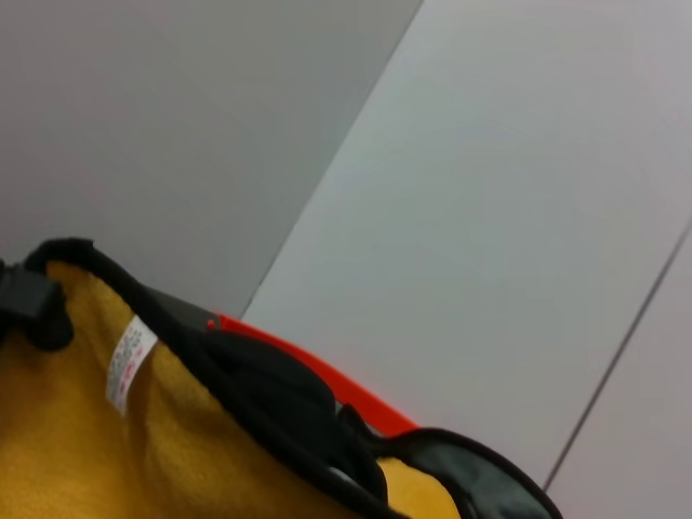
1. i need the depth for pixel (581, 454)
Approximately 48.8 centimetres
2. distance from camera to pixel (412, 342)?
Approximately 61.5 centimetres
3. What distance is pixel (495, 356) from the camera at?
Approximately 55.8 centimetres
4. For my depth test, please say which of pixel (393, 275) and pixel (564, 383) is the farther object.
Pixel (393, 275)
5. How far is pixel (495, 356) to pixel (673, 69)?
Approximately 28.2 centimetres
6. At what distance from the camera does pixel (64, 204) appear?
Approximately 62.2 centimetres
